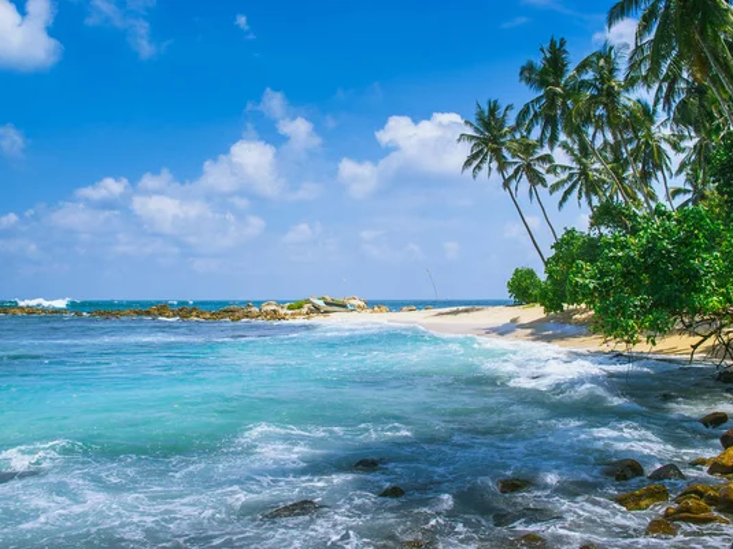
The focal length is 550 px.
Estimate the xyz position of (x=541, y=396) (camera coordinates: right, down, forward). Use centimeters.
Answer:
(466, 324, 1464)

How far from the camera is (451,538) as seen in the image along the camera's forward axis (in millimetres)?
6209

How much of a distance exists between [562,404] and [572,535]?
7.86m

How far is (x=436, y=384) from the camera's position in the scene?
17.2 m

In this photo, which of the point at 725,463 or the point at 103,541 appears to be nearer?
the point at 103,541

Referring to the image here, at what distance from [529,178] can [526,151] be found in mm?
2134

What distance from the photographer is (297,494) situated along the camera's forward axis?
310 inches

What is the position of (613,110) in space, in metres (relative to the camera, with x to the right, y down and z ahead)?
(13.20, -8.79, 29.52)

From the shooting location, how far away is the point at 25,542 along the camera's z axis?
256 inches

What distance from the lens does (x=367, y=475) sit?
8624mm

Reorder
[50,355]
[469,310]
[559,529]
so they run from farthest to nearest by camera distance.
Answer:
[469,310]
[50,355]
[559,529]

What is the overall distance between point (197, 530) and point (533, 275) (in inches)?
1478

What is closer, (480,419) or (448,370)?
(480,419)

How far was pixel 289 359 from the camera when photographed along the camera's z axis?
24.2 metres

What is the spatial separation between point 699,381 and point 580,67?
22107 millimetres

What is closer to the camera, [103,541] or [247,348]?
[103,541]

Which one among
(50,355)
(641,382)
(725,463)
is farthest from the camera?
(50,355)

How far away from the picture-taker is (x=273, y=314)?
2417 inches

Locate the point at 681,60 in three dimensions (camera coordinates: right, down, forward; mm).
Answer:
(12299, -8336, 21518)

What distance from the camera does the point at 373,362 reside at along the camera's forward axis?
2297cm

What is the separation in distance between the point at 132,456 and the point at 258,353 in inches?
665

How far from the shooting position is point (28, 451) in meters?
10.3

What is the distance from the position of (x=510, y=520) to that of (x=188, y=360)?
66.0ft
